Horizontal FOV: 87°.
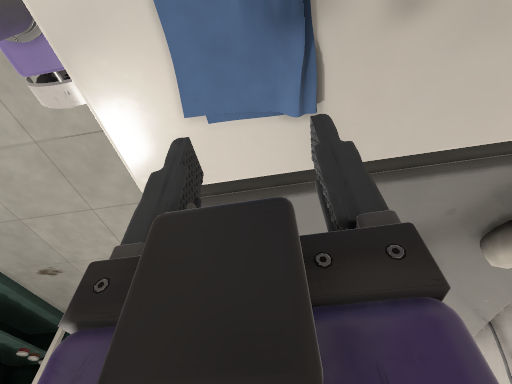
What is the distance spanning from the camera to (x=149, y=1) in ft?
0.577

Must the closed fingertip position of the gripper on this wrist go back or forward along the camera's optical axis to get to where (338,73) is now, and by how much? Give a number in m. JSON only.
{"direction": "forward", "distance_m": 0.054}

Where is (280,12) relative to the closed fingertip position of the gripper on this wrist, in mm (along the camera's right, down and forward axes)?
(18, -90, 17)

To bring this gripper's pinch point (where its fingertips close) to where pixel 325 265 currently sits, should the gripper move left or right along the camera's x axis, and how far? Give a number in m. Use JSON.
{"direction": "right", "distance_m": 0.019}

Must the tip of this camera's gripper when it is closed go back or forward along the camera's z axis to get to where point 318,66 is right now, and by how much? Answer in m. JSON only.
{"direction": "forward", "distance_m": 0.050}

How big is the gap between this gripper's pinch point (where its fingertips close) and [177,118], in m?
0.108

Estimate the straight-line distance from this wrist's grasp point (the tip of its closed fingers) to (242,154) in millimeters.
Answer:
105

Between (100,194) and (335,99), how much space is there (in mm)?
1509

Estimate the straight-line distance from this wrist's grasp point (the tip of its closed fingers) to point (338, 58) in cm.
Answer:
10.9

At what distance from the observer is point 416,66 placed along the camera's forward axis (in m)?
0.208

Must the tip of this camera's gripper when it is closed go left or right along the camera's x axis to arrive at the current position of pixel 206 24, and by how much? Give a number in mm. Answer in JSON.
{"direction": "left", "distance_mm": 32}

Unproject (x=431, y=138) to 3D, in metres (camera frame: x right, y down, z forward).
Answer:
(0.166, -0.051, 0.253)

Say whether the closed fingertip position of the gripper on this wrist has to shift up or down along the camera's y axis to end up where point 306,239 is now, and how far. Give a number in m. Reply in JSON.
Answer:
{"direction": "down", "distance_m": 0.039}

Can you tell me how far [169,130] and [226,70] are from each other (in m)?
0.076

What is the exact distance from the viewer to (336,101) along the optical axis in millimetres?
226

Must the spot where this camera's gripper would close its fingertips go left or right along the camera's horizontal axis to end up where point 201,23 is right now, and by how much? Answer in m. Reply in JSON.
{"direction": "left", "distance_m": 0.035}

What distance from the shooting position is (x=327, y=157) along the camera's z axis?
0.376ft

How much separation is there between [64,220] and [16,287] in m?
0.977

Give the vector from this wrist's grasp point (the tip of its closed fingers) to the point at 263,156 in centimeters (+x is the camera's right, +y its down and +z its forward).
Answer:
(0.9, -0.9, 10.6)

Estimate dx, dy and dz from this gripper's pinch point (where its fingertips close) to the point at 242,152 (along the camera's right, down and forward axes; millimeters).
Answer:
(-11, -12, 102)
